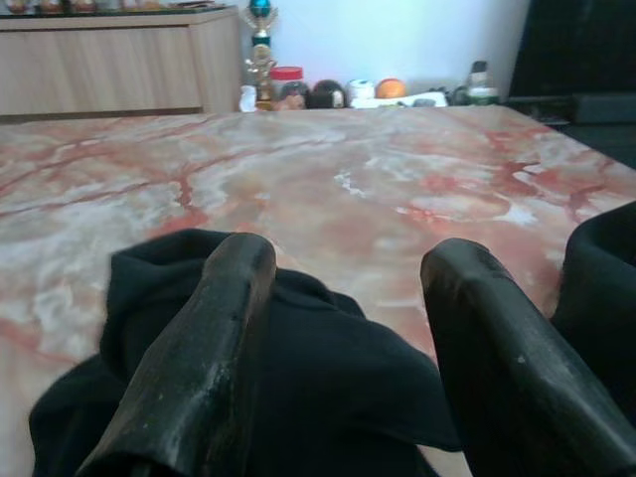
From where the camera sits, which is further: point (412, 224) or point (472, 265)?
point (412, 224)

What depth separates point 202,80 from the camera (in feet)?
2.614

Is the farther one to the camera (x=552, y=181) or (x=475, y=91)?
(x=475, y=91)

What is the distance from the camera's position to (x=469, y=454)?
75mm

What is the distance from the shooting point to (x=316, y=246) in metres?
0.313

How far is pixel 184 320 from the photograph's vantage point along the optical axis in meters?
0.064

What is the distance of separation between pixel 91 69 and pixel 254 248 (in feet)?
2.886

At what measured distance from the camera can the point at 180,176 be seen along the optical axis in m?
0.451

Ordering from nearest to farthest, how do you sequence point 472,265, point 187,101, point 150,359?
1. point 150,359
2. point 472,265
3. point 187,101

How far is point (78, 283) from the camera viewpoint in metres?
0.282

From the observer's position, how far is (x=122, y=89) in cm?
80.1

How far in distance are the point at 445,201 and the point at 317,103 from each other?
36.55 inches

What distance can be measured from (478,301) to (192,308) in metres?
0.050

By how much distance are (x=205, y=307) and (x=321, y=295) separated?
116 mm

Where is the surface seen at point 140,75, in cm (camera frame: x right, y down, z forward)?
(-35.5, -32.7, 78.6)

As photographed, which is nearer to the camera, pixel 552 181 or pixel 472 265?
pixel 472 265

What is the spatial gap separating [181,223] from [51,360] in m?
0.158

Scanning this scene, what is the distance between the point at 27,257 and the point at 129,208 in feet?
0.322

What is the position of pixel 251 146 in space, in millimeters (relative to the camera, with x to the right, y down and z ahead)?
(-90, -125, 536)

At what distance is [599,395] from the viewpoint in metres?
0.059

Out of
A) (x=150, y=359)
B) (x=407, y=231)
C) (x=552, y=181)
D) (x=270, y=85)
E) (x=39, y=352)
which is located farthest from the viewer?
(x=270, y=85)

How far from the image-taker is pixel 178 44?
0.758 m

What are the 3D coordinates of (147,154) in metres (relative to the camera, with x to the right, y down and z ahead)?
(-0.226, -0.111, 0.522)
